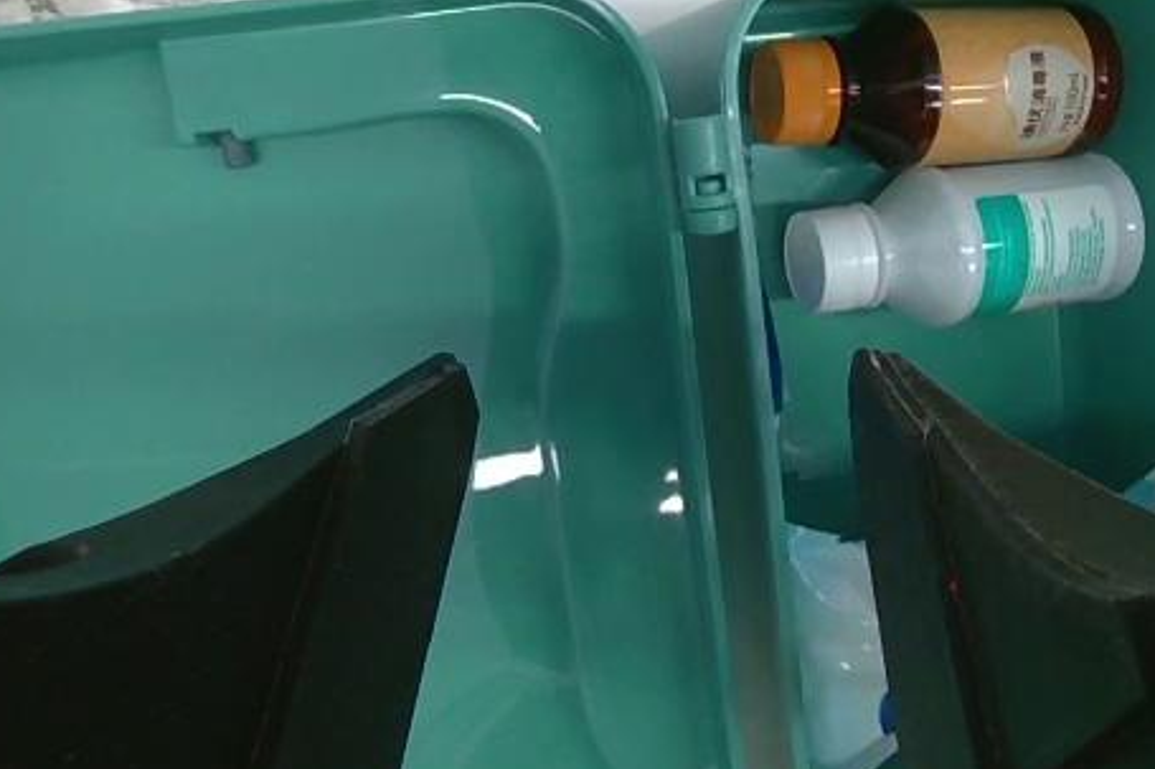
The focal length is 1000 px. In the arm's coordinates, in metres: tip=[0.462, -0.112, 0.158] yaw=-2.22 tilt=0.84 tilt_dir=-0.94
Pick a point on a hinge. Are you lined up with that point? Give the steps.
Hinge: at (704, 173)
Spot straight below the gripper: (606, 334)
Gap right in the image ~ 0.013 m
Gap up in the image ~ 0.029 m
Image right, in the arm's axes = (cos(yaw), sin(yaw)) = (cos(-2.22), sin(-2.22)) = (-0.605, -0.797)
Image up, in the arm's axes = (-sin(yaw), cos(yaw)) = (0.797, -0.605)
Move = gap right * image right + gap up * image up = 0.013 * (-0.605, -0.797) + 0.029 * (0.797, -0.605) = (0.015, -0.028) m
New position = tip + move = (0.462, -0.112) + (0.015, -0.028) = (0.477, -0.140) m
Distance to move = sqrt(0.015**2 + (-0.028)**2) = 0.032 m
Lined up (within 0.02 m)? 0.032 >= 0.02, so no
